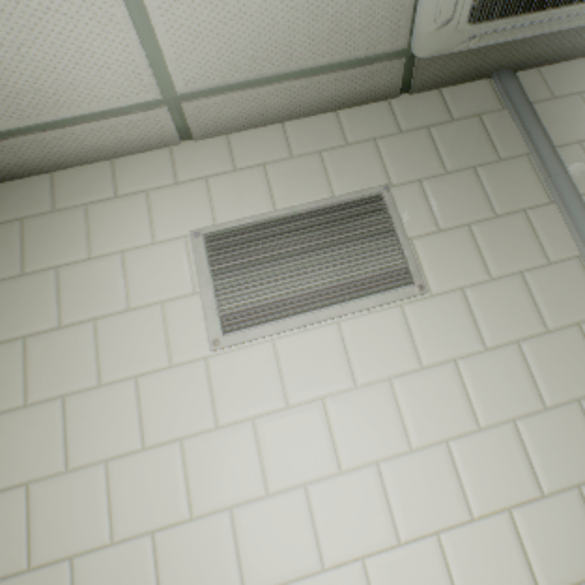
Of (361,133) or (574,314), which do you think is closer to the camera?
(574,314)

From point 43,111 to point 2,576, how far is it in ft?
5.00

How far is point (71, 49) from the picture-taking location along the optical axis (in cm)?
197

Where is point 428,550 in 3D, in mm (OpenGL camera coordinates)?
(445, -792, -2038)

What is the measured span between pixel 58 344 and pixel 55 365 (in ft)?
0.24

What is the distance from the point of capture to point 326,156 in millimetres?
2534

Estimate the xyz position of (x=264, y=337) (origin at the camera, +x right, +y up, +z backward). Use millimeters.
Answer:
(-92, -145, -2293)

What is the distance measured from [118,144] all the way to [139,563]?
152cm

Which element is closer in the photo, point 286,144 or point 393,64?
point 393,64

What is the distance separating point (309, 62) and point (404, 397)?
1.32 m

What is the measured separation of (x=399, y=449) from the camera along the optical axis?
2137 mm

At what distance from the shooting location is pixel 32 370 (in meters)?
2.32

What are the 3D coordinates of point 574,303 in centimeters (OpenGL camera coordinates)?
(109, -3, -225)

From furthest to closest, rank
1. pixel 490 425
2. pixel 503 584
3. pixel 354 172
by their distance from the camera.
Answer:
pixel 354 172
pixel 490 425
pixel 503 584

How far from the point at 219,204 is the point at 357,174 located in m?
0.59

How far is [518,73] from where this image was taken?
2.62 metres

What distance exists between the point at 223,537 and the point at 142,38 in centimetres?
166

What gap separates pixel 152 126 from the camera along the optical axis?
244cm

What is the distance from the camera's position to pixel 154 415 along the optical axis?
224 cm

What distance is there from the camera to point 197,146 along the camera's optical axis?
259cm

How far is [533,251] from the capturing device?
2329 millimetres

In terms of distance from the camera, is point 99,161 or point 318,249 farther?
point 99,161

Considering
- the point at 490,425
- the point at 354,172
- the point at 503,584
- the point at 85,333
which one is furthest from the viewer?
the point at 354,172
